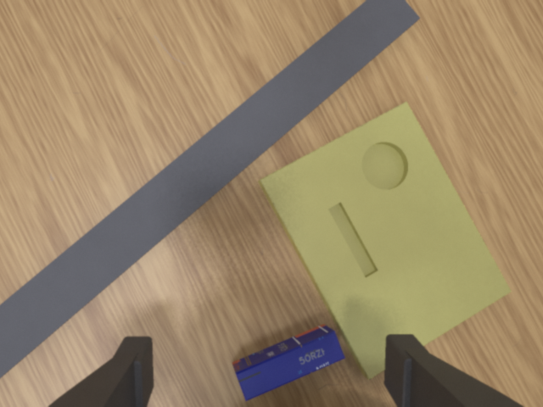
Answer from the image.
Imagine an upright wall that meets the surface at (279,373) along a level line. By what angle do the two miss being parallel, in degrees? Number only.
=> 90
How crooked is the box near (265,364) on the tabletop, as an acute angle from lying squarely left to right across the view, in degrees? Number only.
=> 21
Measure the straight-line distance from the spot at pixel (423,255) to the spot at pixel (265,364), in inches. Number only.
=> 4
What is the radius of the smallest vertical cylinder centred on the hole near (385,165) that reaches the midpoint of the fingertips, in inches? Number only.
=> 4
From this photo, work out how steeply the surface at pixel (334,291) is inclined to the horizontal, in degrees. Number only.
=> 0
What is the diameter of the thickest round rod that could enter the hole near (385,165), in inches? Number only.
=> 1
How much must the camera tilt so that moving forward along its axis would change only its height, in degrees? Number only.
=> 11
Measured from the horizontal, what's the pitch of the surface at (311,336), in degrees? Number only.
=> 89
